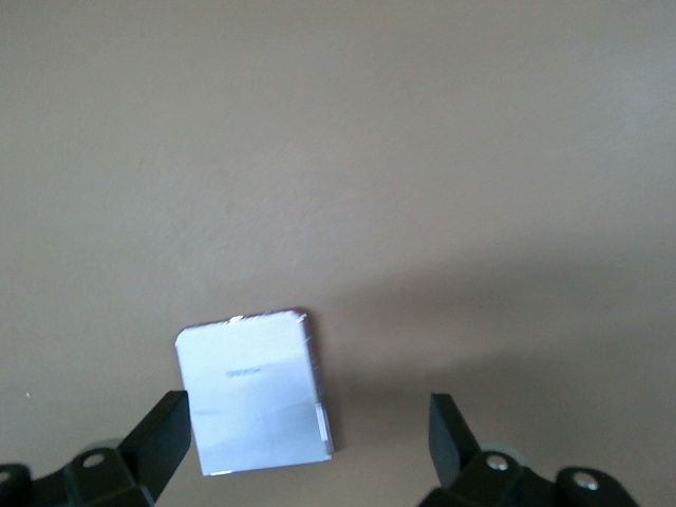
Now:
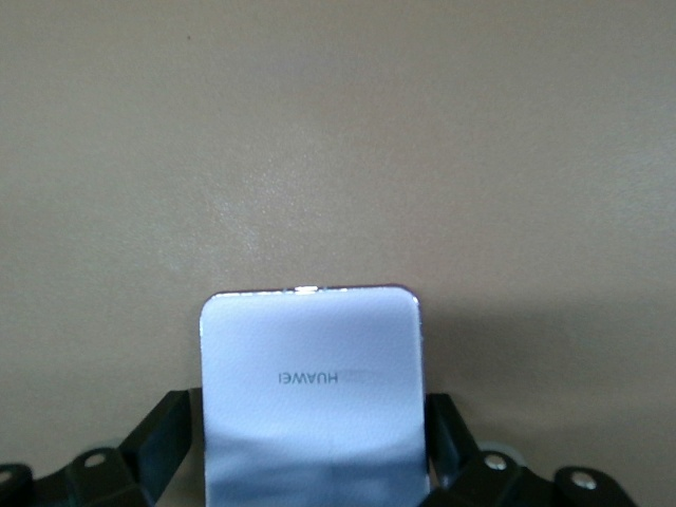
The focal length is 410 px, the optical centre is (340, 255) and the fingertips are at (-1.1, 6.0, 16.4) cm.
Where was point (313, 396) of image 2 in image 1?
[247, 382]
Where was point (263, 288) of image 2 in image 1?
[211, 321]
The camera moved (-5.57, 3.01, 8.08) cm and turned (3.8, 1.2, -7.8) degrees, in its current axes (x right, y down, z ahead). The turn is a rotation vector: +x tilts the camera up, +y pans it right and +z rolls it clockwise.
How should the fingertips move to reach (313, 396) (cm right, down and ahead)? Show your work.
Match in image 1: (247, 382)
Lens distortion: small
Corrected for the turn = (247, 382) rotated by (-3.8, -1.2, 7.8) degrees = (217, 398)
Disparity in x = 217 - 313 = -96 px
Pixels from centre = 217 - 340 = -123 px
Depth = (focal length * move right - pixels from centre * move ahead) / disparity = (410 * (-5.57) - (-123) * 8.08) / (-96) = (-2283.7 - (-993.84)) / (-96) = -1289.86 / (-96) = 13.4 cm
Right of the camera = (x - centre x) * depth / focal length = (313 - 340) * 13.4 / 410 = -0.9 cm
Down from the camera = (y - centre y) * depth / focal length = (396 - 255) * 13.4 / 410 = 4.6 cm
From the fingertips = (right, down, depth) - fingertips = (-0.9, 4.6, 13.4) - (-1.1, 6.0, 16.4) = (0.2, -1.4, -3.0) cm
Is that point where the fingertips would close? maybe
